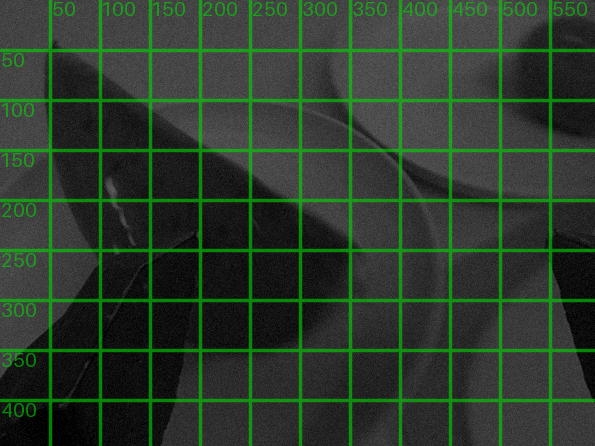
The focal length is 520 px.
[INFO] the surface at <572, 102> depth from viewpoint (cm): 24.5
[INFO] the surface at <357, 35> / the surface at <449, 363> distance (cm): 21.9
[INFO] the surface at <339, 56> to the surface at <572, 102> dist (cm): 13.2
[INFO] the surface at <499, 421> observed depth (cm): 17.9
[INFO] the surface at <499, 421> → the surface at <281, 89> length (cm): 21.9
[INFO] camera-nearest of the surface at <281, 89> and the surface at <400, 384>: surface at <400, 384>
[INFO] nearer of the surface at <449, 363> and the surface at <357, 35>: surface at <449, 363>
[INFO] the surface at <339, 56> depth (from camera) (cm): 30.3
